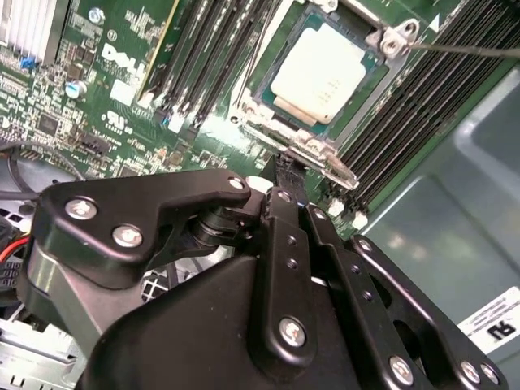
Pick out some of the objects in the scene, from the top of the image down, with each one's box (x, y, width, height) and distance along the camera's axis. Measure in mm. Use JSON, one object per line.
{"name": "black memory slot", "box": [196, 0, 80, 125], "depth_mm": 168}
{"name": "black memory slot", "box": [167, 0, 69, 105], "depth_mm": 175}
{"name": "black memory slot", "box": [154, 0, 56, 94], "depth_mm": 167}
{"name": "green motherboard", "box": [0, 0, 472, 178], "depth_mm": 192}
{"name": "black memory slot", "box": [343, 0, 177, 203], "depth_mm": 184}
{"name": "silver heat sink", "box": [0, 0, 70, 64], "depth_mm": 169}
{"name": "black memory slot", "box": [184, 1, 61, 106], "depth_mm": 189}

